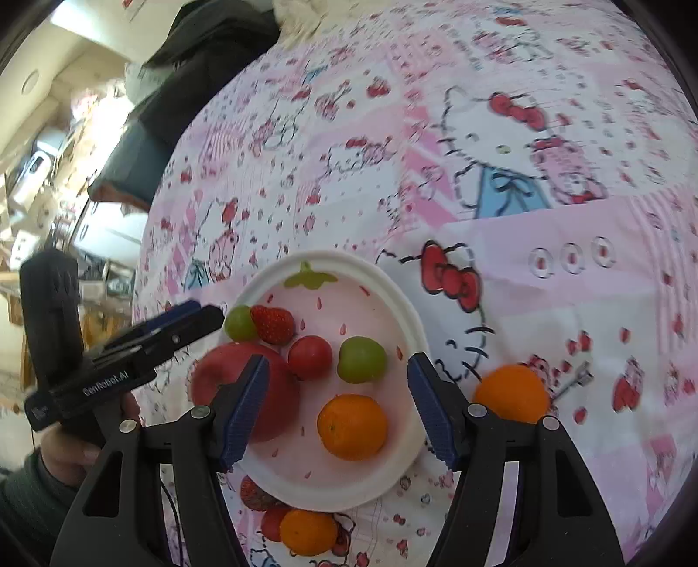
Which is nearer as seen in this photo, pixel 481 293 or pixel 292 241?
pixel 481 293

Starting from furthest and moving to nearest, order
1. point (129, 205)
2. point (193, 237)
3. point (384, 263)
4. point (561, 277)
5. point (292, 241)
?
1. point (129, 205)
2. point (193, 237)
3. point (292, 241)
4. point (384, 263)
5. point (561, 277)

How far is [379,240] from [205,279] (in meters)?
0.209

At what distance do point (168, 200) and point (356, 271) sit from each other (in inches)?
14.65

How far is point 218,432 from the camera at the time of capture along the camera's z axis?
0.223 ft

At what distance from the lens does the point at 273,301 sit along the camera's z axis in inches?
9.15

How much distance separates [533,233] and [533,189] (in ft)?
0.102

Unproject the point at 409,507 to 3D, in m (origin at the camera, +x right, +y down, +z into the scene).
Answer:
(0.046, 0.142, 0.128)

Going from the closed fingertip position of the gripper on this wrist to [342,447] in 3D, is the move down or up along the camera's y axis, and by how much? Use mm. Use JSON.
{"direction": "down", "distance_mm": 56}

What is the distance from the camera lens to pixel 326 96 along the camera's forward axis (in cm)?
27.7

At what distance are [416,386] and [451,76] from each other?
0.881ft

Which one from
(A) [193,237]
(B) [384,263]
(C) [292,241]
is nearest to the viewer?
(B) [384,263]

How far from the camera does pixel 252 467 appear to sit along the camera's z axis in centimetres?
18.3

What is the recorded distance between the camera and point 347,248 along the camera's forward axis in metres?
0.199

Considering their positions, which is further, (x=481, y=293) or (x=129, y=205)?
(x=129, y=205)

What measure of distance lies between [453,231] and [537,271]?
5.7 centimetres

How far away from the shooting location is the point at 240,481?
20.7 cm

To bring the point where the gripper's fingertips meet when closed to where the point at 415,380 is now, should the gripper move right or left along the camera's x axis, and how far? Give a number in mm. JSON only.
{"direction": "right", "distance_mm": 30}

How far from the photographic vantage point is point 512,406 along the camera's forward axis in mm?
99

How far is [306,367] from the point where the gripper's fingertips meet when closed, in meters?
0.062

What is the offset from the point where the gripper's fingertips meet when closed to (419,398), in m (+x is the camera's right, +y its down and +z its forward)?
(0.031, 0.007, -0.032)

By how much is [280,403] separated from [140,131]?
0.604m

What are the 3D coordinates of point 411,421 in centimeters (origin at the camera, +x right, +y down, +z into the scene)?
(4.2, 7.6, 13.8)

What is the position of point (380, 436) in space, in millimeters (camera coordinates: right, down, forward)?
(25, 87, 142)

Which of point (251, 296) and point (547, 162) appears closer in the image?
point (547, 162)

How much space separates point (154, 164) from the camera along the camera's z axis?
415 mm

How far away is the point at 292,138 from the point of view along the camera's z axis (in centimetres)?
28.7
